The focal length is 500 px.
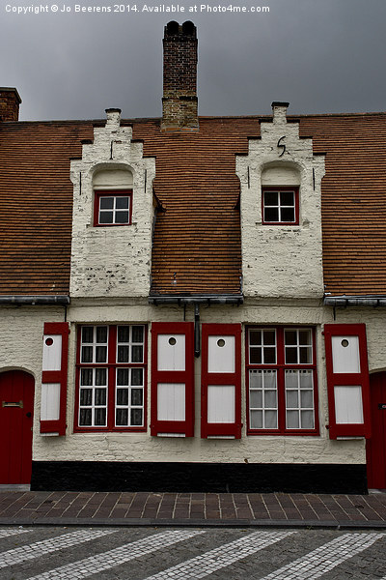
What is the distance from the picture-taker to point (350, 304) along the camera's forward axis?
8.72m

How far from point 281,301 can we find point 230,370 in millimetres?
1540

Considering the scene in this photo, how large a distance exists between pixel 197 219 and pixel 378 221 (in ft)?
12.1

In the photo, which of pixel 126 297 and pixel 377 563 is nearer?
pixel 377 563

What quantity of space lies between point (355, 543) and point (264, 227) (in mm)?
5200

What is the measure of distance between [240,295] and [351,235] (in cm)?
287

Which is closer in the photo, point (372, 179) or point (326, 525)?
point (326, 525)

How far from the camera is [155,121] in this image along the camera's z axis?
13.9m

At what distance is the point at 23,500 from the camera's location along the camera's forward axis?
817 centimetres

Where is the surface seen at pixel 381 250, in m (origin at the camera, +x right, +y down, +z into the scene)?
(3.64, -0.75, 9.70)

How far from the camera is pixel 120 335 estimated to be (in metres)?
9.21

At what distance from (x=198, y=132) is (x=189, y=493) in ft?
29.1

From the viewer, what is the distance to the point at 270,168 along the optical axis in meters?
9.58

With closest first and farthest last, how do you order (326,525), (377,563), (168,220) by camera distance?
(377,563), (326,525), (168,220)

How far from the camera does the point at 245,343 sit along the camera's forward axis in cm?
907

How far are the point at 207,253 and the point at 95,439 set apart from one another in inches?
155

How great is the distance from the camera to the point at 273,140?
374 inches

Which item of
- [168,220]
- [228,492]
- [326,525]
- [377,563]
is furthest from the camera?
[168,220]

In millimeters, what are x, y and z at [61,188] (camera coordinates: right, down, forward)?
(-2985, -2307, 11383)

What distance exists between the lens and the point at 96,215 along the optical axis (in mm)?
9625

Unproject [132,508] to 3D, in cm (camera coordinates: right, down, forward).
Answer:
(-93, 336, 773)

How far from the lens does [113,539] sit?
6.66 meters

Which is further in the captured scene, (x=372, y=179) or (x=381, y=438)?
(x=372, y=179)
